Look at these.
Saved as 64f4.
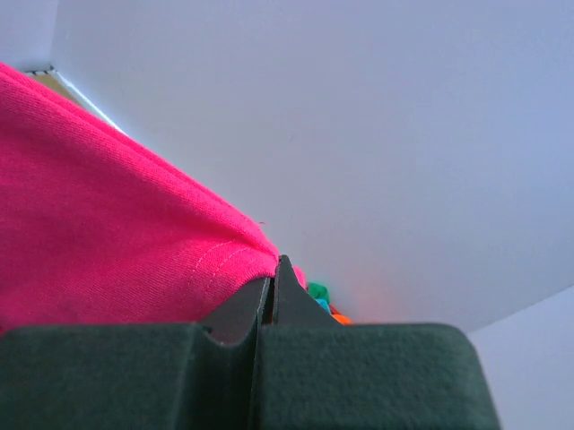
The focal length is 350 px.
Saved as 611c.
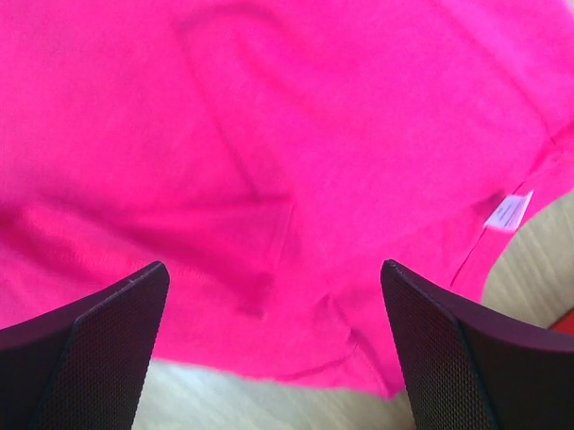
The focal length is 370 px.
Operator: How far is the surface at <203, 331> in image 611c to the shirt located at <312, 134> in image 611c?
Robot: ~13.8 cm.
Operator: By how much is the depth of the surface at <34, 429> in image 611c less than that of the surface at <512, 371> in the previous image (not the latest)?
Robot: 48.3 cm.
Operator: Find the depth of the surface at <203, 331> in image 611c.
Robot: ~23.0 cm.
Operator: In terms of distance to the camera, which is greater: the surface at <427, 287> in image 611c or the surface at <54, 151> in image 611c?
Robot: The surface at <54, 151> in image 611c.
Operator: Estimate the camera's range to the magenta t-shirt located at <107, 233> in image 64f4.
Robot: ~13.6 cm.
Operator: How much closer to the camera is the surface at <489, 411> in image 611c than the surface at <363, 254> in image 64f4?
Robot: 68.7 cm.
